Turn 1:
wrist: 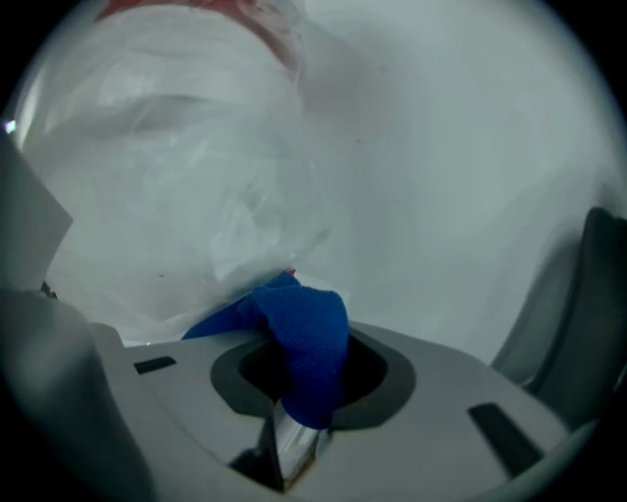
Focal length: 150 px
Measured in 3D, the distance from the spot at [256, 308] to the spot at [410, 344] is 9.1 centimetres.
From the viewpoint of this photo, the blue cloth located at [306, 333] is 6.9 centimetres away.
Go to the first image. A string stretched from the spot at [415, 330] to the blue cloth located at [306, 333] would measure 19.3 centimetres.
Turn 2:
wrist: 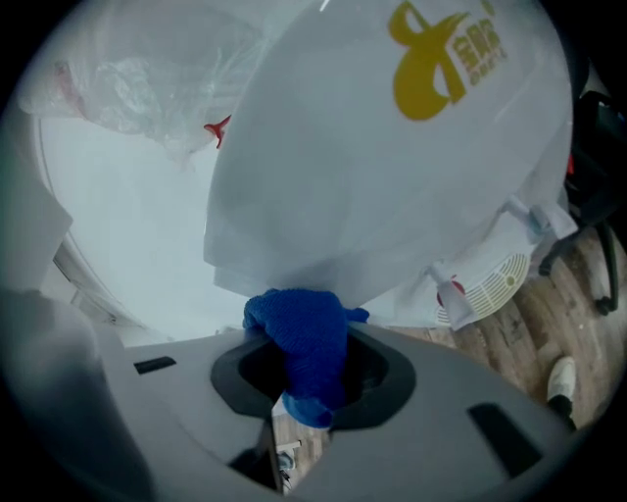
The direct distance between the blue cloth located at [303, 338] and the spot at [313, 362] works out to 1.3 centimetres.
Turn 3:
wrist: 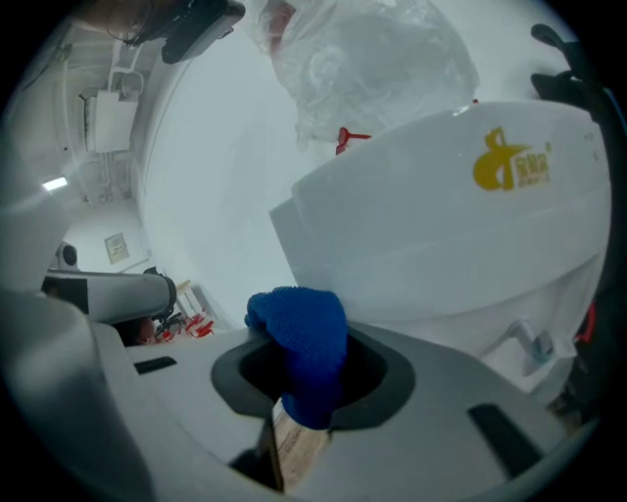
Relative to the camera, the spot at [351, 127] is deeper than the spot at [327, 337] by 5.0 centimetres.
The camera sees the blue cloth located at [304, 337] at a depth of 6.7 centimetres.
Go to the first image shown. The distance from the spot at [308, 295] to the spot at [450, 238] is 14.8 centimetres.
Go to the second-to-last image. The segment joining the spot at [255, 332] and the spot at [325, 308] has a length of 4.3 centimetres.
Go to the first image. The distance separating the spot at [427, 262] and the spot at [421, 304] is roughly 5.9 centimetres.
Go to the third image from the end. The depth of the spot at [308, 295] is 7.8 centimetres.
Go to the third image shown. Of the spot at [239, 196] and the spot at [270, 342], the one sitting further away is the spot at [239, 196].
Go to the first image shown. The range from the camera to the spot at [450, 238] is 11.7 centimetres.
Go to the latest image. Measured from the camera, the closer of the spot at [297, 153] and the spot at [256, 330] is the spot at [256, 330].
